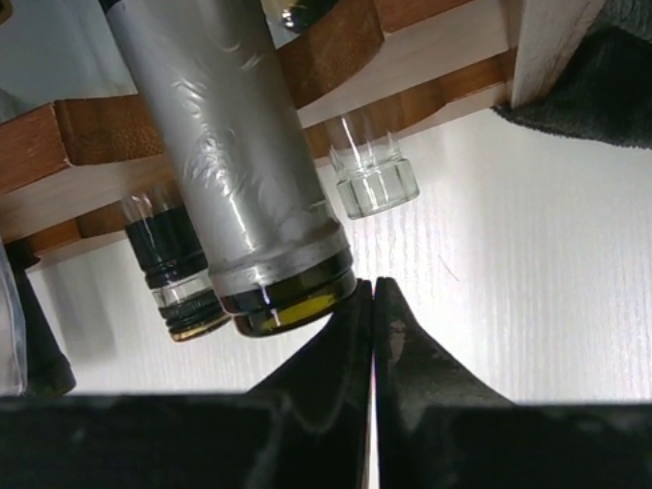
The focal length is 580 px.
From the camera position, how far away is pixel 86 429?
0.117ft

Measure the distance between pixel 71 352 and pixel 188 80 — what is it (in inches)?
10.10

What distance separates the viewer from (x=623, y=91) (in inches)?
8.23

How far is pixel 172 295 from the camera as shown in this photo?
259mm

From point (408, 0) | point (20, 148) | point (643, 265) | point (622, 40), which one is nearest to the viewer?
point (408, 0)

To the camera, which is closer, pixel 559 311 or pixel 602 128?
pixel 602 128

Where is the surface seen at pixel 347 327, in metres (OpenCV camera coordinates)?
(0.004, 0.015, 0.109)

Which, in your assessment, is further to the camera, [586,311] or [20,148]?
[586,311]

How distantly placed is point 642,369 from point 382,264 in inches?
4.80

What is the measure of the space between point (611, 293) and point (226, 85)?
0.643ft

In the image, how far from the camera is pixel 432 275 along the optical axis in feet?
0.853

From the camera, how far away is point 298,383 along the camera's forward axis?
0.274 ft

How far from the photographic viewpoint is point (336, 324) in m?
0.110

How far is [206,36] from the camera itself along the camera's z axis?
110 millimetres

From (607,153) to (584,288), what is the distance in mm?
58

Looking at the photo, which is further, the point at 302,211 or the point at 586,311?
the point at 586,311

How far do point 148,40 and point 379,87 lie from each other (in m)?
0.053

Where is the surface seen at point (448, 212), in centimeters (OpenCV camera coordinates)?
(5.5, -1.4, 25.3)

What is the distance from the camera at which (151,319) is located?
308mm

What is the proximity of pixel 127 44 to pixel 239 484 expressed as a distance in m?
0.102

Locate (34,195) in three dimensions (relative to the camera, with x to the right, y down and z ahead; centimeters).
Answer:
(-7.0, -1.2, 14.5)

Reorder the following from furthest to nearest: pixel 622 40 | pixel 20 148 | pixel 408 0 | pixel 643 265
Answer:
pixel 643 265
pixel 622 40
pixel 20 148
pixel 408 0

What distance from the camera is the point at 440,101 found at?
218mm
